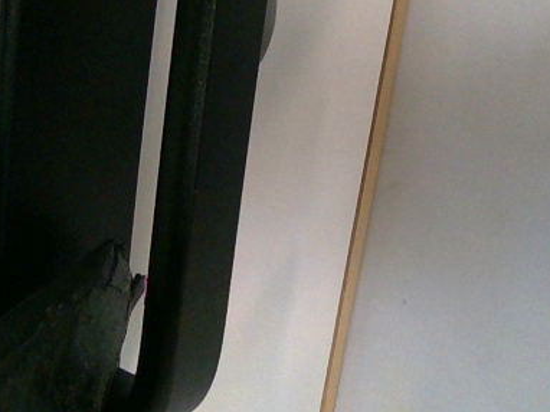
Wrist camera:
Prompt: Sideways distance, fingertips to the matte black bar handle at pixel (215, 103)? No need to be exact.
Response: 0.02 m left.

